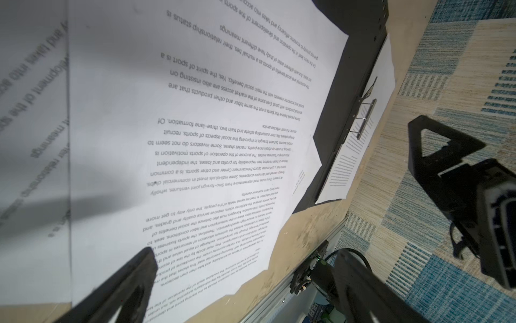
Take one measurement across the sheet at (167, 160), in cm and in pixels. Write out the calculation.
True size ≈ 19.3 cm
Opposite edges: (70, 160), (295, 160)
Apparent size = 295 - 70 = 225 px
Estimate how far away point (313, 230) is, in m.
0.429
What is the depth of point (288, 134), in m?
0.195
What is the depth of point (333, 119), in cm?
26.5
